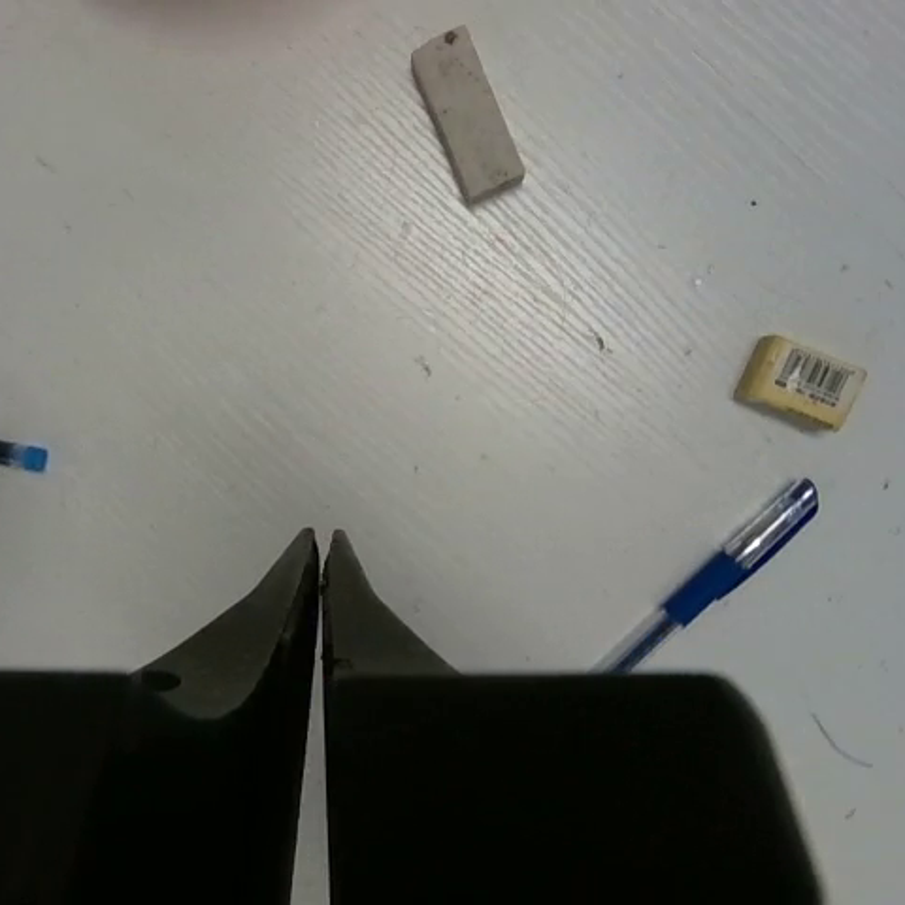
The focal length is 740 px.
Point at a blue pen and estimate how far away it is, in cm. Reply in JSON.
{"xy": [764, 536], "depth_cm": 25.3}
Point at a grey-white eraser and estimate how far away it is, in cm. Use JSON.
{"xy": [447, 66], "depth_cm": 24.8}
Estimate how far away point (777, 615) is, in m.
0.260
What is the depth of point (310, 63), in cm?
26.2
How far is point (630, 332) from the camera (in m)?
0.258
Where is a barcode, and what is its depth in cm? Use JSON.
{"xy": [811, 376], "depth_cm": 24.1}
